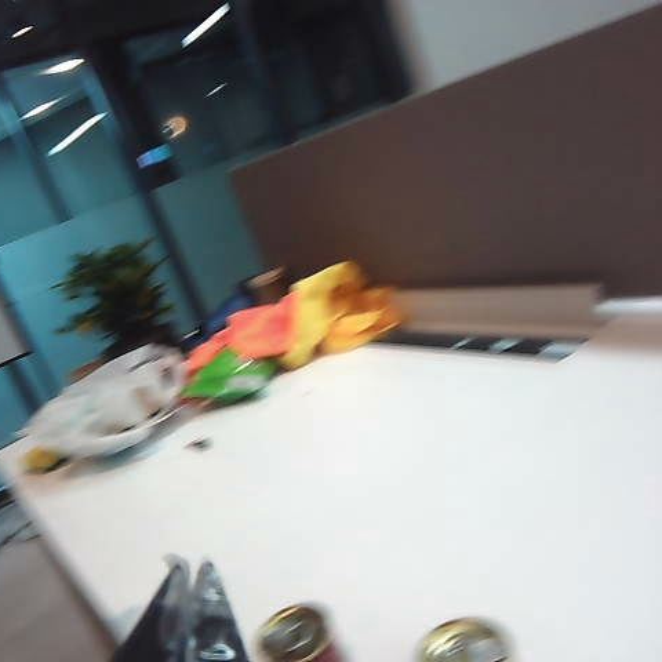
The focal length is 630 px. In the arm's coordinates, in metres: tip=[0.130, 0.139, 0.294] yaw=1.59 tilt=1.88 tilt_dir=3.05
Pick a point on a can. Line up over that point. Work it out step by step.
Can: pixel (294, 635)
Going straight down, the gripper lands: below the picture
Offset right in the picture ~ -0.046 m
Offset up in the picture ~ 0.289 m
Picture right, in the arm's axes = (cos(yaw), sin(yaw)) = (cos(1.59), sin(1.59)) = (-0.019, 1.000)
Picture up, in the arm's axes = (-sin(yaw), cos(yaw)) = (-1.000, -0.019)
Move = offset right * picture right + offset up * picture up = -0.046 * (-0.019, 1.000) + 0.289 * (-1.000, -0.019) = (-0.288, -0.051) m
New position = tip + move = (0.130, 0.139) + (-0.288, -0.051) = (-0.158, 0.088) m
Distance to move = sqrt((-0.288)**2 + (-0.051)**2) = 0.292 m
Lined up to begin with (within 0.02 m)? 0.292 >= 0.02, so no
